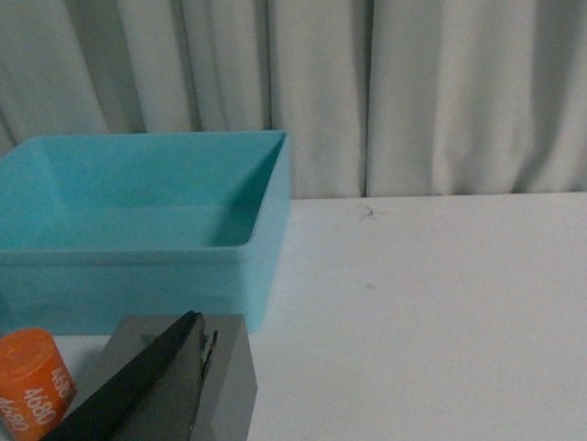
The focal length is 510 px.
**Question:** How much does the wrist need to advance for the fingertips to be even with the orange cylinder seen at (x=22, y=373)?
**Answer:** About 6.0 in.

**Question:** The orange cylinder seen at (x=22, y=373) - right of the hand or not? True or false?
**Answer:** False.

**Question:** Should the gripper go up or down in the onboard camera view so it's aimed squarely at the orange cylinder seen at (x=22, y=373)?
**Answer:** Down.

